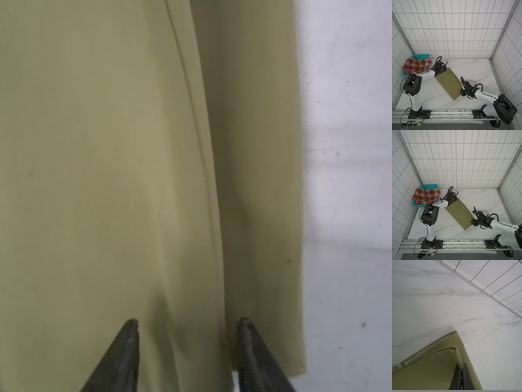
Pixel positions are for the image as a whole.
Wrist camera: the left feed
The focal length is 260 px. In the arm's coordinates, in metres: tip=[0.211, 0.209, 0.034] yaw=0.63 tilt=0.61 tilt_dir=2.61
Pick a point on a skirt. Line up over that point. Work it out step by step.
Skirt: at (68, 157)
Where the gripper would land: (196, 309)
Gap right in the picture ~ -0.056 m
Gap up in the picture ~ 0.066 m
Picture right, in the arm's axes = (cos(yaw), sin(yaw)) = (cos(0.63), sin(0.63)) = (0.808, 0.589)
Picture up, in the arm's axes = (-sin(yaw), cos(yaw)) = (-0.589, 0.808)
Move = gap right * picture right + gap up * picture up = -0.056 * (0.808, 0.589) + 0.066 * (-0.589, 0.808) = (-0.084, 0.020) m
Target = tip + move = (0.211, 0.209) + (-0.084, 0.020) = (0.127, 0.229) m
Distance to move = sqrt((-0.084)**2 + 0.020**2) = 0.086 m
Lined up to begin with (within 0.02 m)? 0.086 >= 0.02, so no
